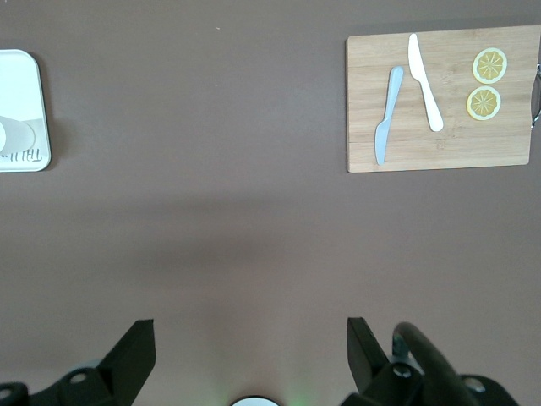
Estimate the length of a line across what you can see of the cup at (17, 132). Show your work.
Real size ≈ 5.9 cm
Edge pixels: (17, 120), (17, 151)
Size in the image = 151 - 120 = 31 px
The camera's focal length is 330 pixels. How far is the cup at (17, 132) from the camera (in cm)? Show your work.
Distance from the camera = focal length · real size / size in the image = 330 · 5.9 / 31 = 62.8 cm
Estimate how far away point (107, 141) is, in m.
0.62
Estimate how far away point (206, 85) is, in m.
0.60
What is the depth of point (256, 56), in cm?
58.9
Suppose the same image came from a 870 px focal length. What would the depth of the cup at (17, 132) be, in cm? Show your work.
Distance from the camera = focal length · real size / size in the image = 870 · 5.9 / 31 = 165.6 cm
